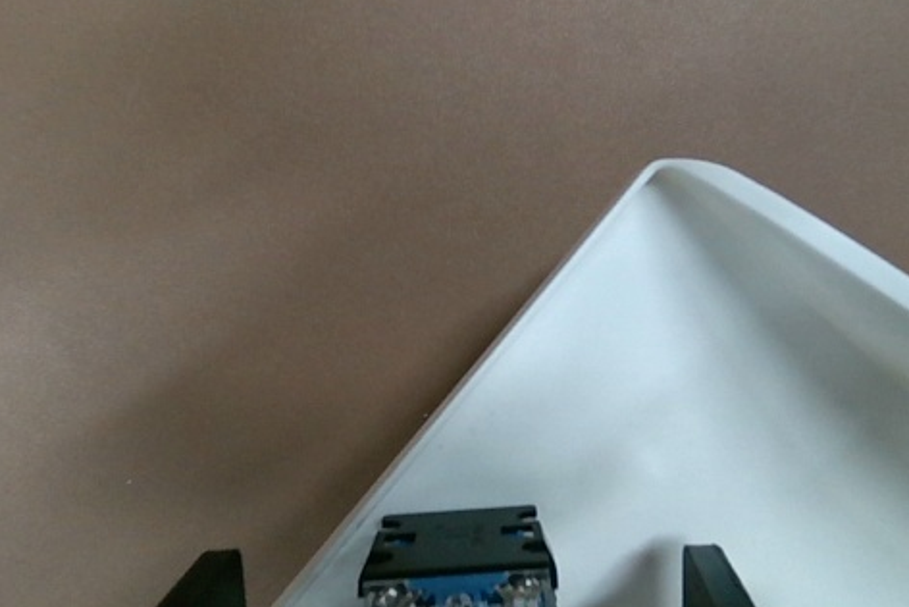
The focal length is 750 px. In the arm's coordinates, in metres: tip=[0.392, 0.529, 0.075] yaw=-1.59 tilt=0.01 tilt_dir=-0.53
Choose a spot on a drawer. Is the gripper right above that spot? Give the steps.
Drawer: at (817, 459)
Spot straight below the gripper: (464, 559)
Gap right in the image ≈ 0.083 m
Gap up in the image ≈ 0.018 m
Image right, in the arm's axes = (cos(yaw), sin(yaw)) = (cos(-1.59), sin(-1.59)) = (-0.019, -1.000)
Image up, in the arm's axes = (-sin(yaw), cos(yaw)) = (1.000, -0.019)
Move = gap right × image right + gap up × image up = 0.083 × (-0.019, -1.000) + 0.018 × (1.000, -0.019) = (0.016, -0.083) m
New position = tip + move = (0.392, 0.529) + (0.016, -0.083) = (0.408, 0.446) m
Length of the move = √(0.016² + (-0.083)²) = 0.085 m
Lined up (within 0.02 m)? 0.085 ≥ 0.02, so no
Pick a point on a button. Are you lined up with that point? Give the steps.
Button: at (463, 606)
Spot straight below the gripper: (464, 559)
Gap right in the image ≈ 0.001 m
Gap up in the image ≈ 0.007 m, ignoring height (the point only appears below the landing spot because of the viewpoint)
Image right, in the arm's axes = (cos(yaw), sin(yaw)) = (cos(-1.59), sin(-1.59)) = (-0.019, -1.000)
Image up, in the arm's axes = (-sin(yaw), cos(yaw)) = (1.000, -0.019)
Move = gap right × image right + gap up × image up = 0.001 × (-0.019, -1.000) + 0.007 × (1.000, -0.019) = (0.007, -0.001) m
New position = tip + move = (0.392, 0.529) + (0.007, -0.001) = (0.399, 0.528) m
Length of the move = √(0.007² + (-0.001)²) = 0.007 m
Lined up (within 0.02 m)? 0.007 < 0.02, so yes
